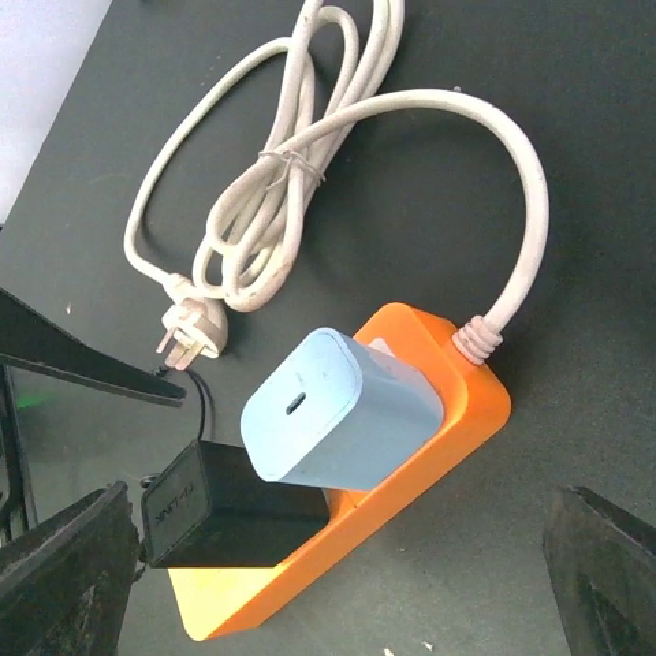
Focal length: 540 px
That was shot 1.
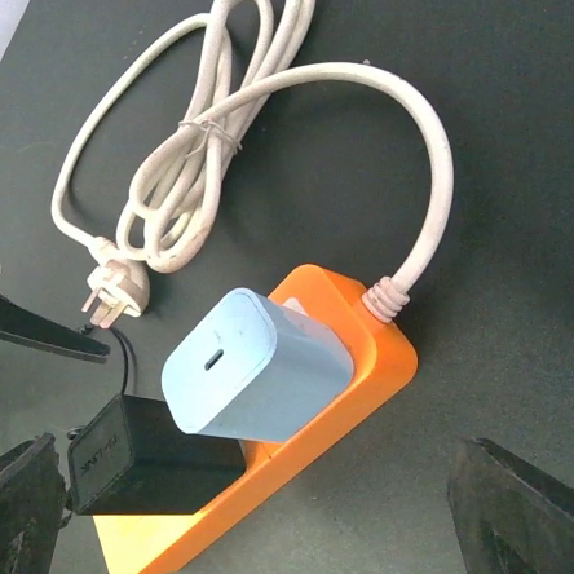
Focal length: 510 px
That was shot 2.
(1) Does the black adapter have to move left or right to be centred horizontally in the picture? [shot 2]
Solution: right
